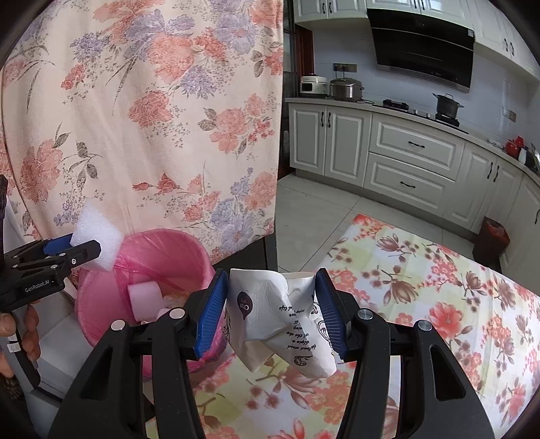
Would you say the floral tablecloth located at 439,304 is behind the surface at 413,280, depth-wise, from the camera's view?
nope

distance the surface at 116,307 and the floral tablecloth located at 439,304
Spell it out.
fifty-eight centimetres

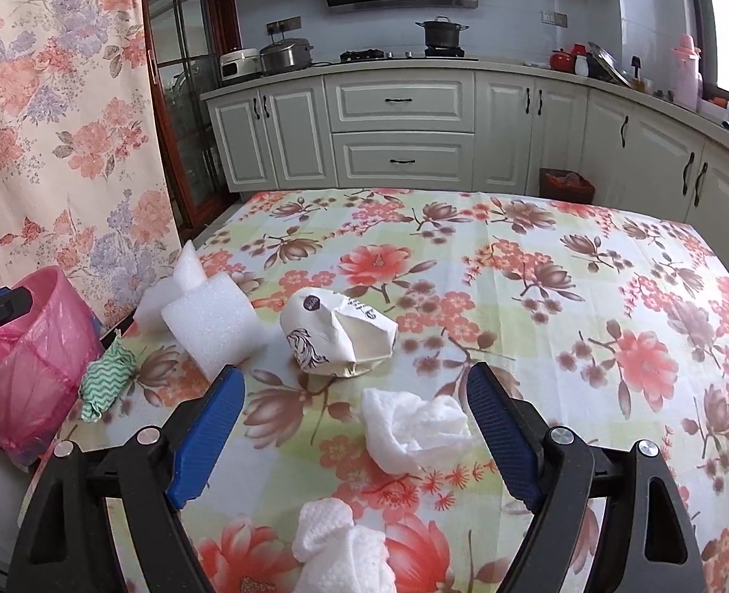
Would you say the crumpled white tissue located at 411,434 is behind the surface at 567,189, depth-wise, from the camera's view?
nope

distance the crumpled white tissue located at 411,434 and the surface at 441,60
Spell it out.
one hundred fifty-eight centimetres

